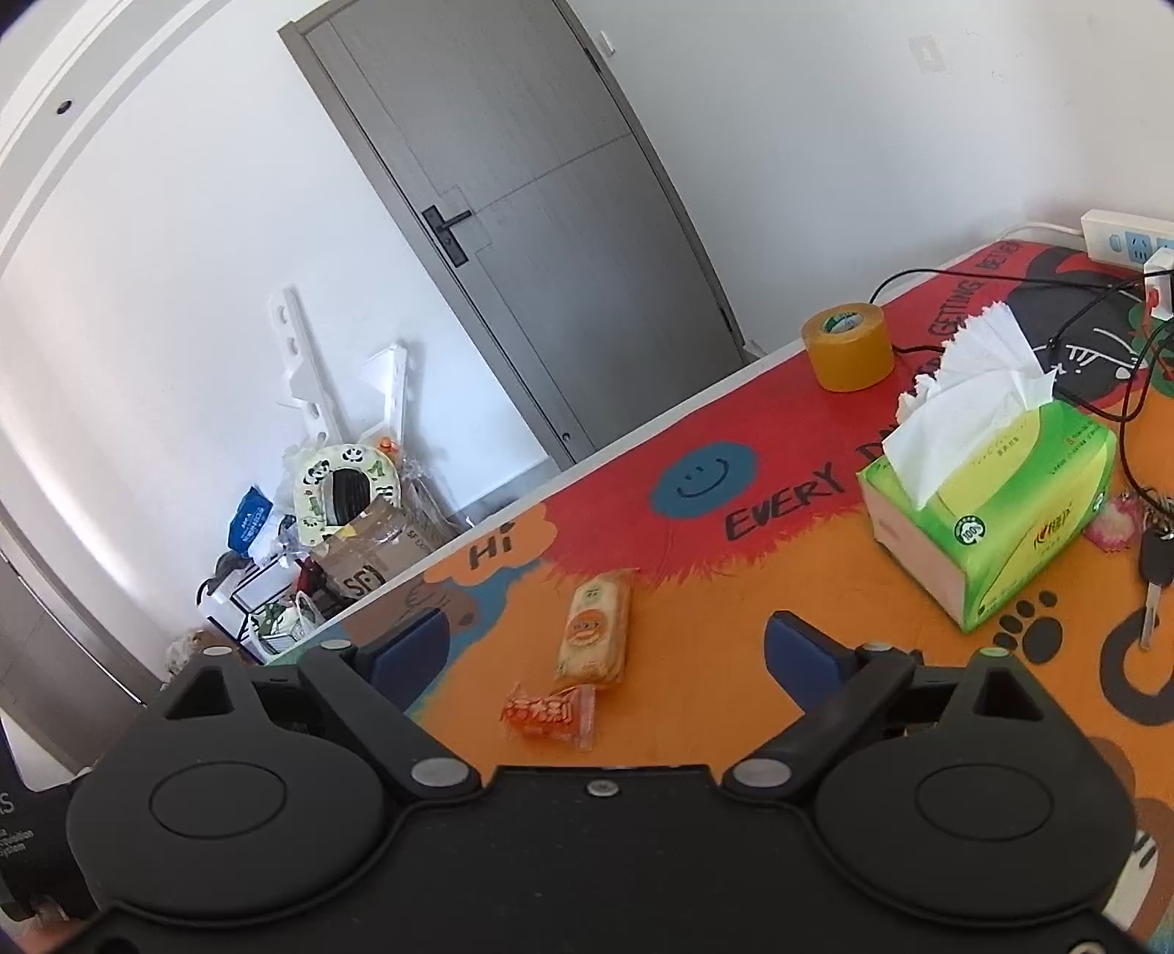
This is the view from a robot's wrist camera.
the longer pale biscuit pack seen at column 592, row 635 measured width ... 4 cm.
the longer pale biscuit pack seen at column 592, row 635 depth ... 33 cm.
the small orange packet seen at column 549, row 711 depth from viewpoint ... 30 cm.
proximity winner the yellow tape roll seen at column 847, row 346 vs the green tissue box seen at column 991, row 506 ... The green tissue box.
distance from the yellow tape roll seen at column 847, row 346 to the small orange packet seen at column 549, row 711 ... 35 cm.
